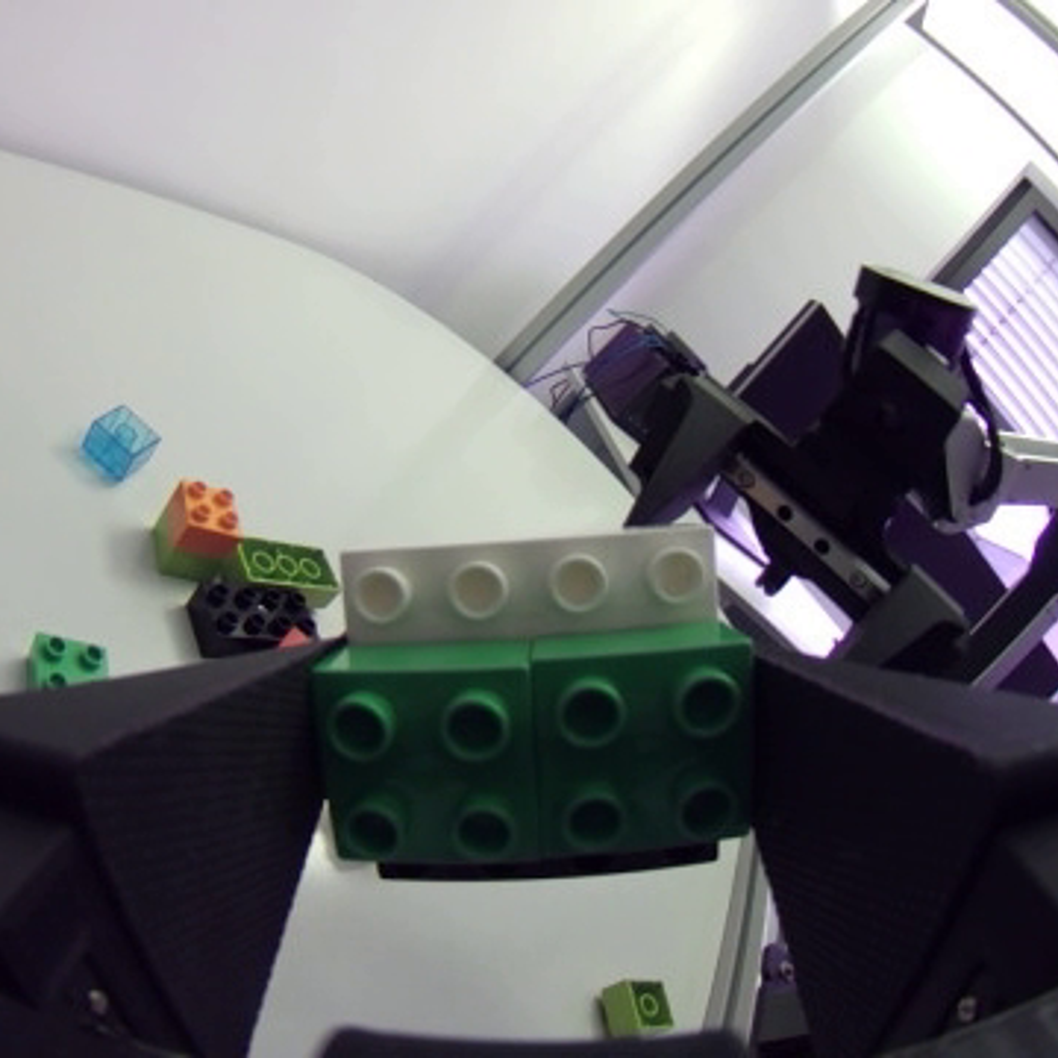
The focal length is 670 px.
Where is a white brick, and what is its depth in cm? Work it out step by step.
Pixel: (533, 586)
Edges: (347, 602), (713, 574)
Size in the image = sqrt((713 - 347)^2 + (602 - 574)^2) = 367 px
Physical size: about 6.4 cm
Distance from the camera = focal length * physical size / size in the image = 670 * 6.4 / 367 = 11.7 cm
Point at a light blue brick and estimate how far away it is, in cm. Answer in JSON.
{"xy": [121, 439], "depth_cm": 30.8}
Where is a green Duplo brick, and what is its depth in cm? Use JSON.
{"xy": [518, 762], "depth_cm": 9.5}
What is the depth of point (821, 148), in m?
2.055
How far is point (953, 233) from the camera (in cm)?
196.7
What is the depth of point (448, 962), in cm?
24.0
